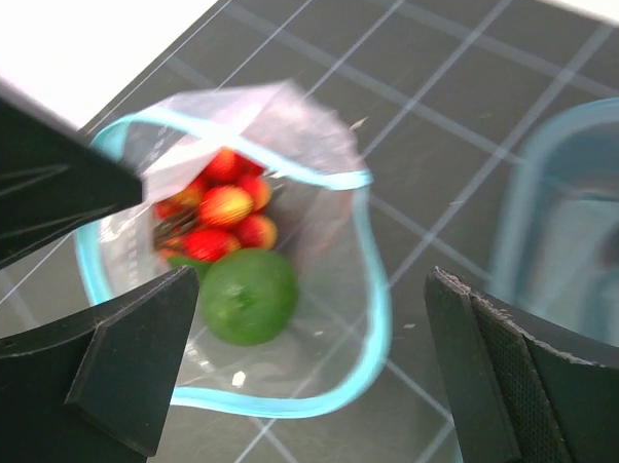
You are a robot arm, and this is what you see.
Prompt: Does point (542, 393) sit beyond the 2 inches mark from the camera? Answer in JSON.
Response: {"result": true}

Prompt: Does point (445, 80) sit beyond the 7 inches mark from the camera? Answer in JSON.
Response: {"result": true}

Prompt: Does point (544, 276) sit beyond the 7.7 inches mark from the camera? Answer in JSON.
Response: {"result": true}

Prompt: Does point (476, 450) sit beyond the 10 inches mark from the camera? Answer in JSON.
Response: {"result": false}

